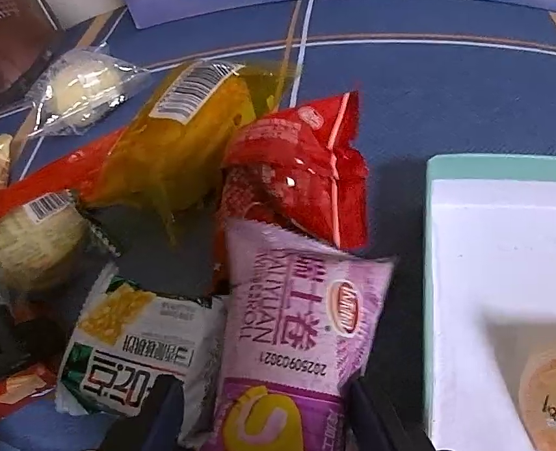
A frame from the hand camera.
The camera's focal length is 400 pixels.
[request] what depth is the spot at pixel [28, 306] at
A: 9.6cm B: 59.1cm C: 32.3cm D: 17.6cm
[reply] D
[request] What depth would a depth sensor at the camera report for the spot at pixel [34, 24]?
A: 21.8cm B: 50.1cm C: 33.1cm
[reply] C
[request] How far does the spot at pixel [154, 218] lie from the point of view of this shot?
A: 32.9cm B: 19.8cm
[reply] B
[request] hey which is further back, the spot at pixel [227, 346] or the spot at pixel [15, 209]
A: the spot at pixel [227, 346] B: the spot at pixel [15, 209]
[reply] B
